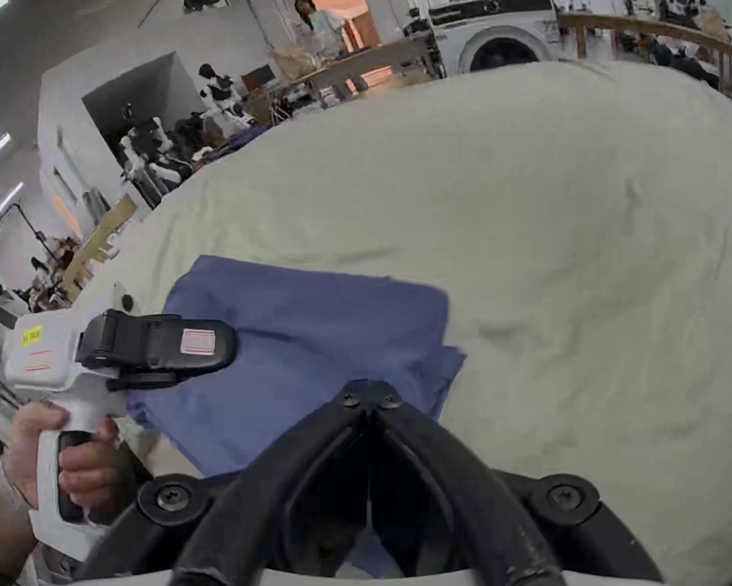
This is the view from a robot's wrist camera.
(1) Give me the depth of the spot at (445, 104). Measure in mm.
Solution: around 486 mm
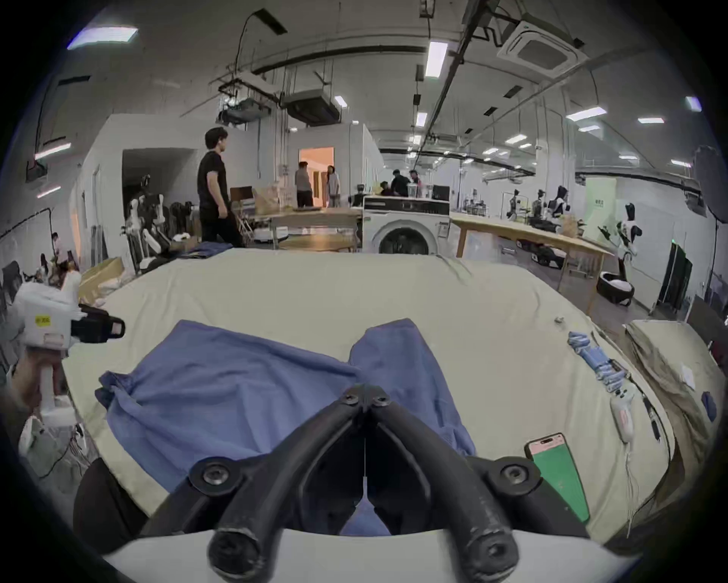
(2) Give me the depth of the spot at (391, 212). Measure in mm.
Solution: around 1343 mm
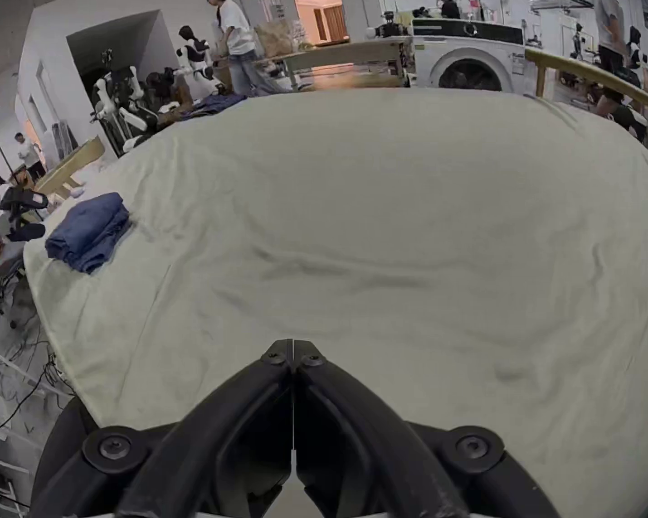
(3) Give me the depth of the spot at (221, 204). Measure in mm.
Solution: around 365 mm
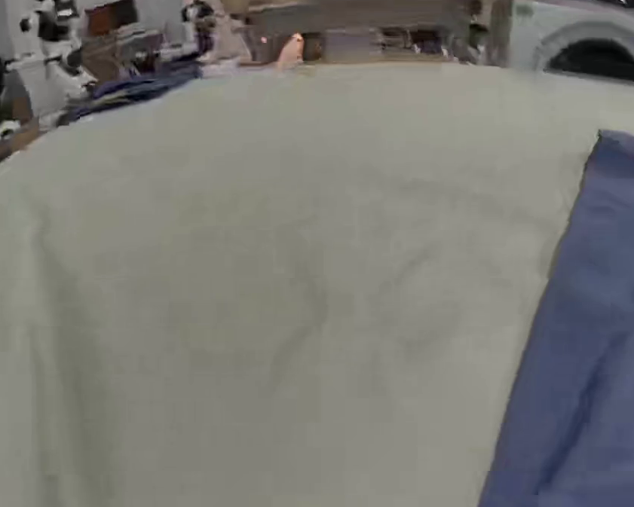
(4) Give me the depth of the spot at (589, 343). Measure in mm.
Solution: around 162 mm
